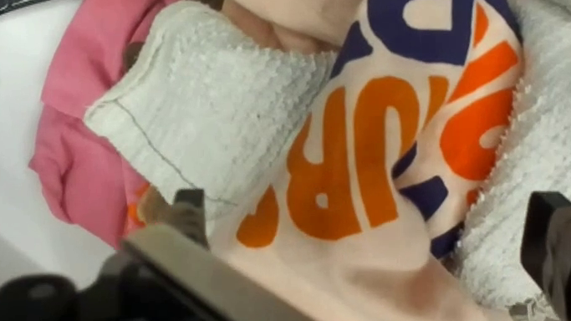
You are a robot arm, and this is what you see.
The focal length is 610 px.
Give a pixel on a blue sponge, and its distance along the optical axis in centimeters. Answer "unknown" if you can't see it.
unknown
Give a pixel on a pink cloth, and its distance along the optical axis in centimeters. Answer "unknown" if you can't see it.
<84, 157>, 31.0 cm
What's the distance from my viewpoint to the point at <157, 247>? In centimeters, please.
~10.9 cm
